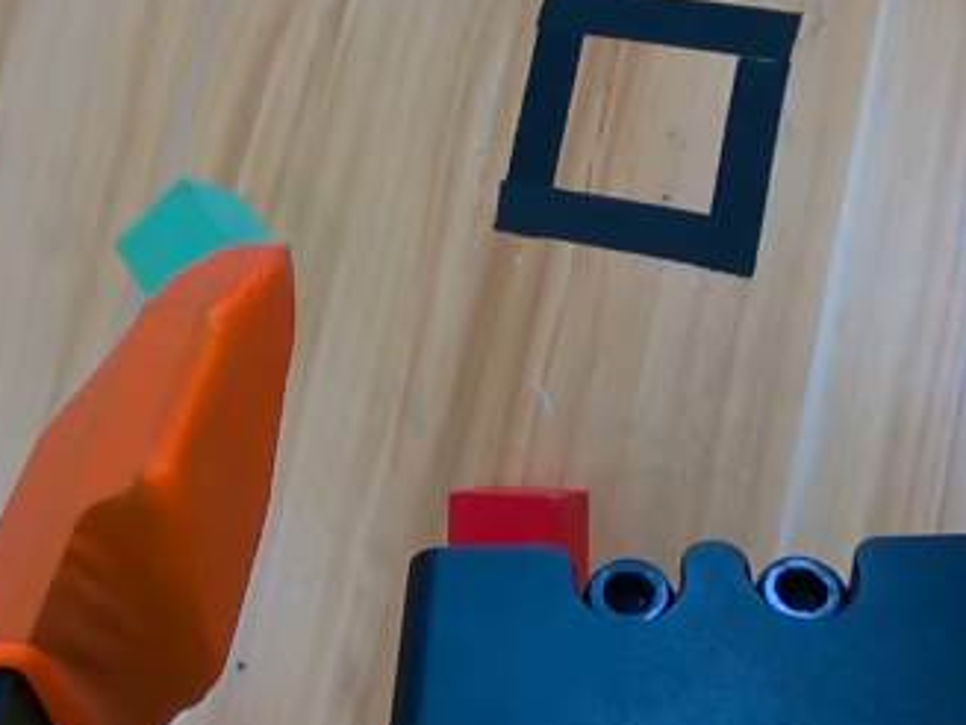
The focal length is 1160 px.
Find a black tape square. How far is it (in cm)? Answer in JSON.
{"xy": [717, 240], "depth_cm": 43.1}
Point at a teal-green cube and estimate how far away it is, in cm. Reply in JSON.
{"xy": [198, 219], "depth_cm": 45.0}
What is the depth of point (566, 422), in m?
0.435
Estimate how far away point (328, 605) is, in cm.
45.0
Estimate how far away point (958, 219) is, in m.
0.408
